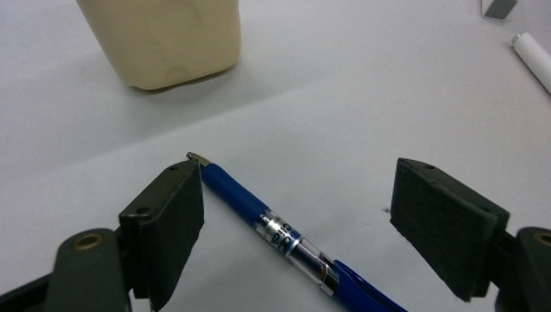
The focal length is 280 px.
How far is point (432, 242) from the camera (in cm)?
8.0
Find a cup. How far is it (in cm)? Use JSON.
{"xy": [165, 39], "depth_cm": 15.2}
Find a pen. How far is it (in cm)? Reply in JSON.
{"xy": [286, 237], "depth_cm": 12.3}
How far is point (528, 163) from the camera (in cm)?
16.2
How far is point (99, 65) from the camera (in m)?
0.203
